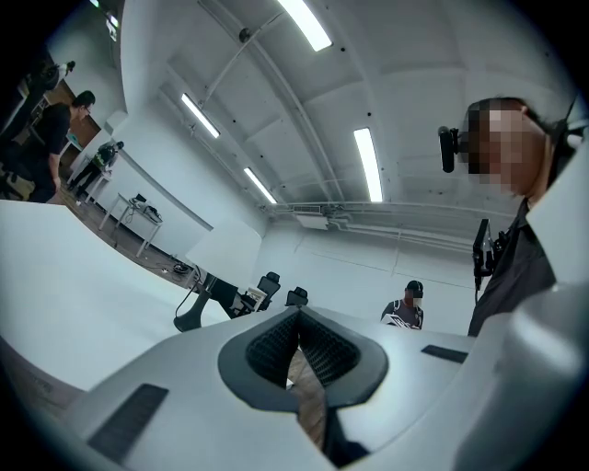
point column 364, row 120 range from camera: 1648 mm.
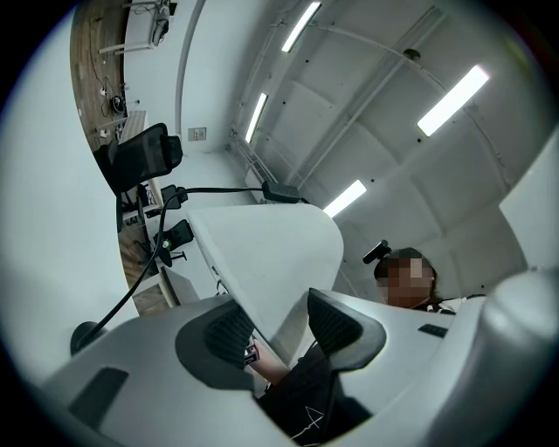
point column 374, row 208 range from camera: 2133 mm.
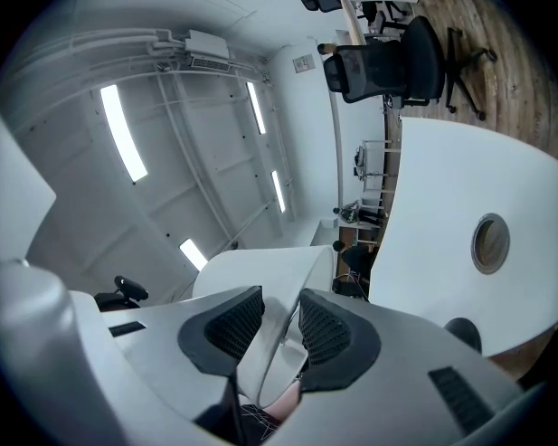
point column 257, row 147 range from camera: 3114 mm.
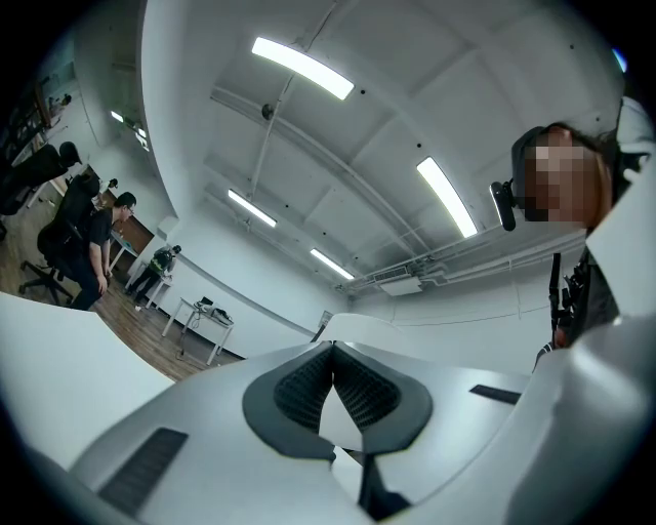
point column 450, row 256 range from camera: 2494 mm.
